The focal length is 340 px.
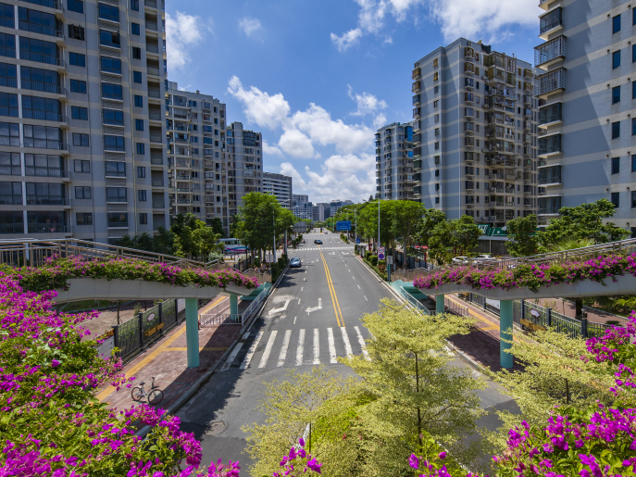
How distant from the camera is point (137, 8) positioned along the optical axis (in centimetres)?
3940

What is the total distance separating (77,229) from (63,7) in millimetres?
20711

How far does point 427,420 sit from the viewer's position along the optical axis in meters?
8.51

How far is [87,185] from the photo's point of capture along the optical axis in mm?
36125

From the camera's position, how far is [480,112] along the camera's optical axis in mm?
54144

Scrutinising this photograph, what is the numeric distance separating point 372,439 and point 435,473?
4.60m

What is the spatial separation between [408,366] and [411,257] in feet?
135

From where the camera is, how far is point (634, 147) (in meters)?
25.1

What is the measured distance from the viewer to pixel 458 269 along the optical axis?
16.6 metres

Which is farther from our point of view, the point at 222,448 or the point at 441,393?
the point at 222,448

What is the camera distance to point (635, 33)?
24787 mm

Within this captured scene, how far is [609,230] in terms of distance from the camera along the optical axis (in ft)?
73.5

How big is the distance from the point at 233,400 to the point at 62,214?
30.3 metres

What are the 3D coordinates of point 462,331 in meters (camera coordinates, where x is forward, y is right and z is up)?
(10.07, 4.47, -2.82)

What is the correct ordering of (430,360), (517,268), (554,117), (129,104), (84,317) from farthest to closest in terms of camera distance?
(129,104) → (554,117) → (517,268) → (430,360) → (84,317)

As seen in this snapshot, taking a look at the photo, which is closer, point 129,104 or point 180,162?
point 129,104

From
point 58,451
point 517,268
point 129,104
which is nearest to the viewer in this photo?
point 58,451

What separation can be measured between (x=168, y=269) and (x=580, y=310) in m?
23.1

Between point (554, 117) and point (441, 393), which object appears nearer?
point (441, 393)

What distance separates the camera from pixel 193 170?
2884 inches

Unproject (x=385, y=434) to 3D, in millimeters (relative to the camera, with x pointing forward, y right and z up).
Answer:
(7693, 1593, -4446)

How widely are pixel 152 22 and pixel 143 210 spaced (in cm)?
2310

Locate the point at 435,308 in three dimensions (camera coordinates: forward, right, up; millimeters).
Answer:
(24826, 8959, -5253)
